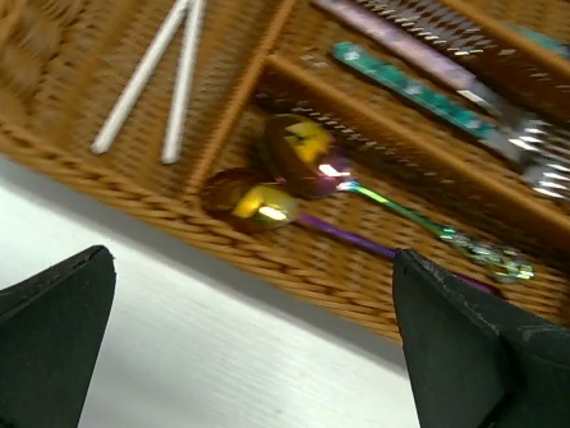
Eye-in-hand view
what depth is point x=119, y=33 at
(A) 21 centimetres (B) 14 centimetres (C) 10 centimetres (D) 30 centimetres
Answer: (D) 30 centimetres
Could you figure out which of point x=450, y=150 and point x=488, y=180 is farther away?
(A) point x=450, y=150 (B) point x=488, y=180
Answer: (A) point x=450, y=150
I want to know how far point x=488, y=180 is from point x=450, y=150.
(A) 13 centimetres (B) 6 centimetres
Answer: (B) 6 centimetres
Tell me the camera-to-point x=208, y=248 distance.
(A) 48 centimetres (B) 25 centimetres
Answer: (B) 25 centimetres
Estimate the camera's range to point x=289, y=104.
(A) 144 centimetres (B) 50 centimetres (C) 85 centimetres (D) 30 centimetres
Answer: (D) 30 centimetres
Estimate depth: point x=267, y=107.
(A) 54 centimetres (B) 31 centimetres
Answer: (B) 31 centimetres
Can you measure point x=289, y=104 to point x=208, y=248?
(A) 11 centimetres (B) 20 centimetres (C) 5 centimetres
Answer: (A) 11 centimetres
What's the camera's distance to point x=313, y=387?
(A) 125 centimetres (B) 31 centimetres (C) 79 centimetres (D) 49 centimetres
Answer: (B) 31 centimetres
